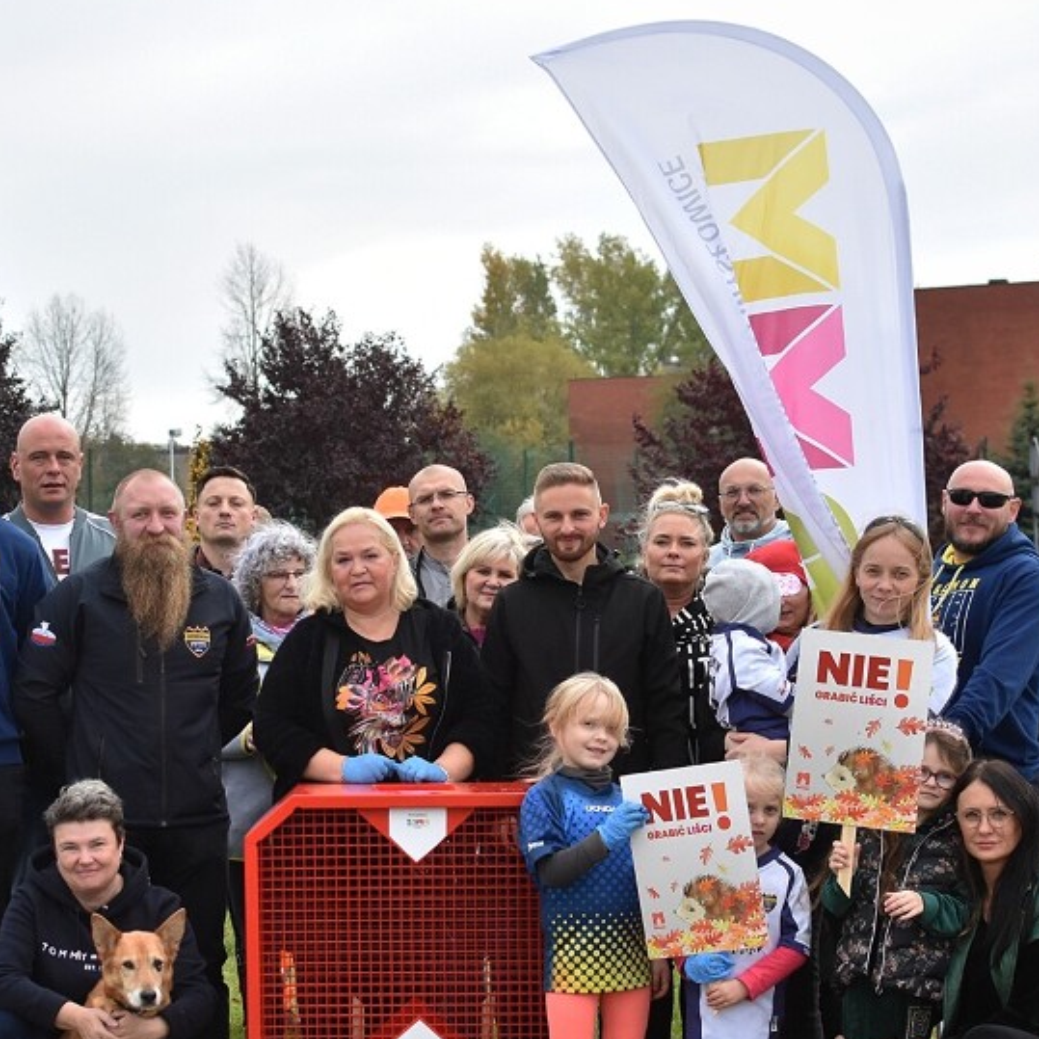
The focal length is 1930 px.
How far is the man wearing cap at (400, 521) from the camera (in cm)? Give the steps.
Endpoints: (393, 486), (409, 554)
Actual size ≈ 29.9 cm
Apparent size = sqrt((409 - 393)^2 + (554 - 486)^2) = 70 px
Distance from the camera = focal length * actual size / apparent size = 1930 * 29.9 / 70 = 824.4 cm
